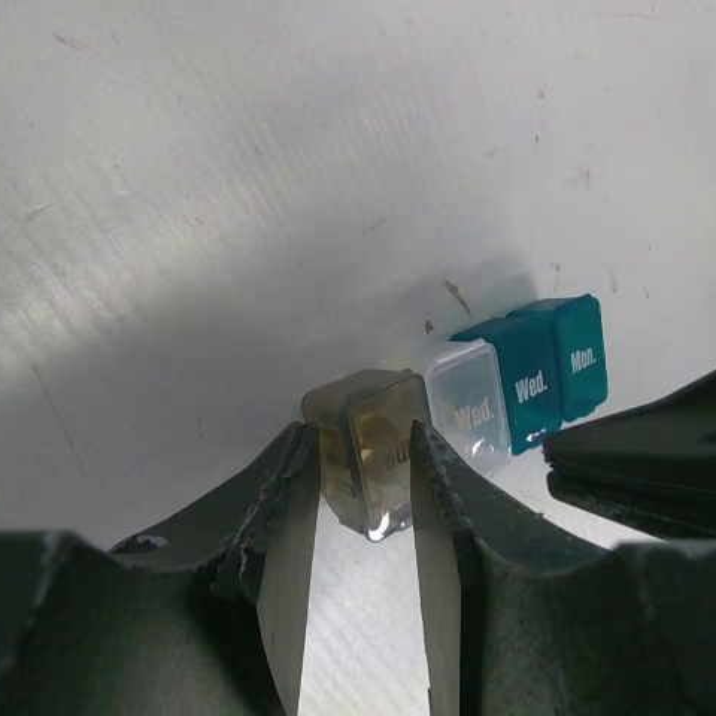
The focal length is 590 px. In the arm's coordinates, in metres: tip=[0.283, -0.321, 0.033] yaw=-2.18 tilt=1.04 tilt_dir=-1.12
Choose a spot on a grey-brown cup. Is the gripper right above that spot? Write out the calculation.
Grey-brown cup: pixel (370, 433)
Spot straight below the gripper: (363, 434)
Error right in the picture ≈ -0.004 m
Error up in the picture ≈ 0.002 m
Picture right, in the arm's axes = (cos(yaw), sin(yaw)) = (cos(-2.18), sin(-2.18)) = (-0.572, -0.820)
Picture up, in the arm's axes = (-sin(yaw), cos(yaw)) = (0.820, -0.572)
Move = error right × picture right + error up × picture up = -0.004 × (-0.572, -0.820) + 0.002 × (0.820, -0.572) = (0.004, 0.002) m
New position = tip + move = (0.283, -0.321) + (0.004, 0.002) = (0.287, -0.319) m
Length of the move = √(0.004² + 0.002²) = 0.004 m
Lined up (within 0.02 m)? 0.004 < 0.02, so yes
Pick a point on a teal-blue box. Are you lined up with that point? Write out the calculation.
Teal-blue box: pixel (549, 366)
Spot straight below the gripper: (363, 434)
Error right in the picture ≈ 0.068 m
Error up in the picture ≈ 0.017 m
Picture right, in the arm's axes = (cos(yaw), sin(yaw)) = (cos(-2.18), sin(-2.18)) = (-0.572, -0.820)
Picture up, in the arm's axes = (-sin(yaw), cos(yaw)) = (0.820, -0.572)
Move = error right × picture right + error up × picture up = 0.068 × (-0.572, -0.820) + 0.017 × (0.820, -0.572) = (-0.025, -0.065) m
New position = tip + move = (0.283, -0.321) + (-0.025, -0.065) = (0.258, -0.386) m
Length of the move = √((-0.025)² + (-0.065)²) = 0.070 m
Lined up (within 0.02 m)? 0.070 ≥ 0.02, so no
